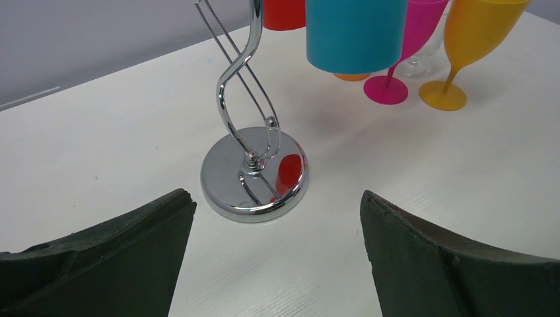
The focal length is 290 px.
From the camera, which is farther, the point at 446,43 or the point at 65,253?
the point at 446,43

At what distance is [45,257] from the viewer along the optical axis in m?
0.06

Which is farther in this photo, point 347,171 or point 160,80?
point 160,80

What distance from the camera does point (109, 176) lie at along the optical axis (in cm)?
40.2

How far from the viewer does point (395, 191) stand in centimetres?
37.4

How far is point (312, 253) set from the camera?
1.081 feet

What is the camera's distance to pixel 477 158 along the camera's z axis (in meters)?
0.40

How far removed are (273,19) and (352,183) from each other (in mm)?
222

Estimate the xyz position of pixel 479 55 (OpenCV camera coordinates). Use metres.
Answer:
(0.266, -0.145, 0.386)

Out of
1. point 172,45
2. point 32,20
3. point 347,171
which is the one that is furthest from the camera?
point 172,45

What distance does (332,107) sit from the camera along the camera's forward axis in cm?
47.1

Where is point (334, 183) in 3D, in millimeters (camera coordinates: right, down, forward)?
(68, 29, 385)

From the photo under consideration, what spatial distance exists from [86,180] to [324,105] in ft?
1.22

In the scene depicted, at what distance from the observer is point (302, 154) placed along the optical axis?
15.68 inches

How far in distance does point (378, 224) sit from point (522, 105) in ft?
1.64

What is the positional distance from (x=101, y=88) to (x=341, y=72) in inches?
19.14

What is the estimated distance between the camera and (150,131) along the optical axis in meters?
0.45
